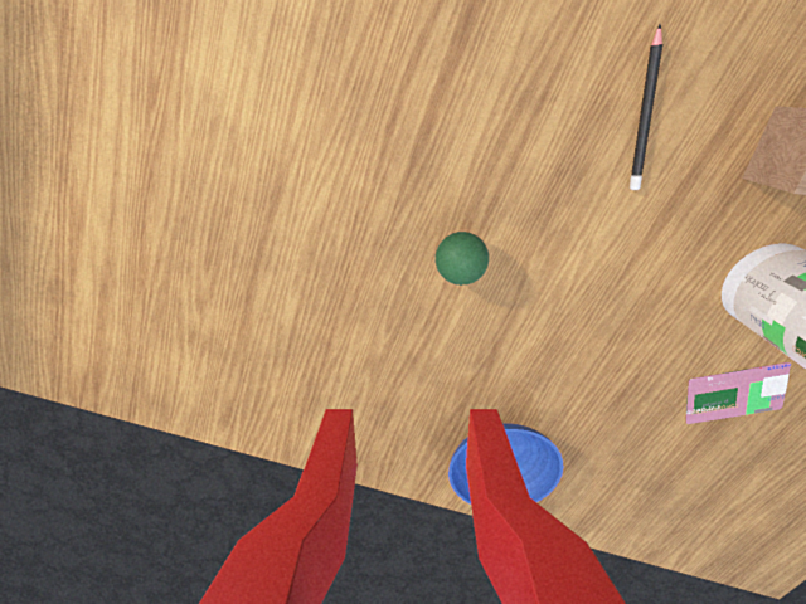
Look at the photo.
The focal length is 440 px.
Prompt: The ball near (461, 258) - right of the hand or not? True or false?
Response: true

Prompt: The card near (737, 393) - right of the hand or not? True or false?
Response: true

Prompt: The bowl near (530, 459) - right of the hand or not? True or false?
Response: true

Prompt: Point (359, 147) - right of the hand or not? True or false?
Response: false

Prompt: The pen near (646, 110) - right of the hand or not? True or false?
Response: true

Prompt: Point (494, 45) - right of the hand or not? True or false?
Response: true

